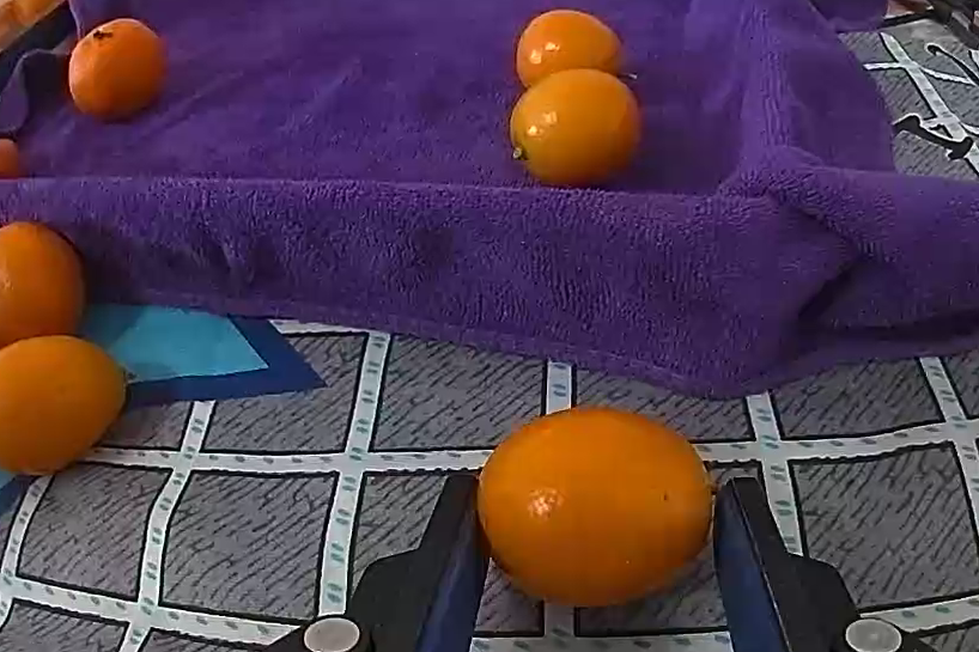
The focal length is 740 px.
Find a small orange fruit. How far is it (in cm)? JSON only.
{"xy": [597, 501], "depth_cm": 10.0}
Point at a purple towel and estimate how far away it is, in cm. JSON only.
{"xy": [345, 156], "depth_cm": 21.4}
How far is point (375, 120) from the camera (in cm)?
22.6
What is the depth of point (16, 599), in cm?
11.4
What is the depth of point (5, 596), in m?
0.114
